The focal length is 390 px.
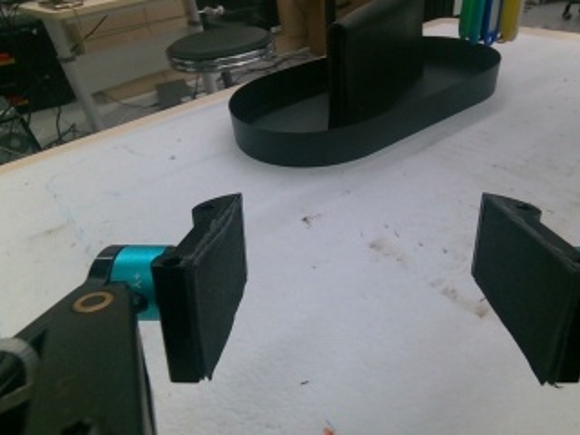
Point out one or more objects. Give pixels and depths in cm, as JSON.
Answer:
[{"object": "black oval tray", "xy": [305, 147], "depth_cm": 29.4}, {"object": "upright black plate", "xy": [372, 55], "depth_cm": 31.4}]

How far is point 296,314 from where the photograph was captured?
19.4 cm

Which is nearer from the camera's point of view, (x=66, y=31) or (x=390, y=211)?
(x=390, y=211)

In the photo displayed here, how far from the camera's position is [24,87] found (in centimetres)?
222.0

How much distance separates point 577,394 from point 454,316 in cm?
5.5

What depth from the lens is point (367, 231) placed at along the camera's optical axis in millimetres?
237

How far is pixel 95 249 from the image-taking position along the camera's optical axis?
25.6 centimetres

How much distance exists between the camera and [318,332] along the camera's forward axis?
0.183 meters

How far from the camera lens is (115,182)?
0.325 meters

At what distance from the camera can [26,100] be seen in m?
2.258

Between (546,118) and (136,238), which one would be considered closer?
(136,238)

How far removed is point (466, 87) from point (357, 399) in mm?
299

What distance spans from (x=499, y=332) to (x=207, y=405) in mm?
130

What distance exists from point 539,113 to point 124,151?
37.8cm

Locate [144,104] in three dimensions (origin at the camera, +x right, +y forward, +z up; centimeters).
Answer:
(-79.5, 222.3, 62.3)

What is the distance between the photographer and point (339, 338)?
7.06 inches

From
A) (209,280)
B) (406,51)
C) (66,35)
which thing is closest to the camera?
(209,280)

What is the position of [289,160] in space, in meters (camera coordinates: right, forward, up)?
(0.000, 0.305, 0.044)
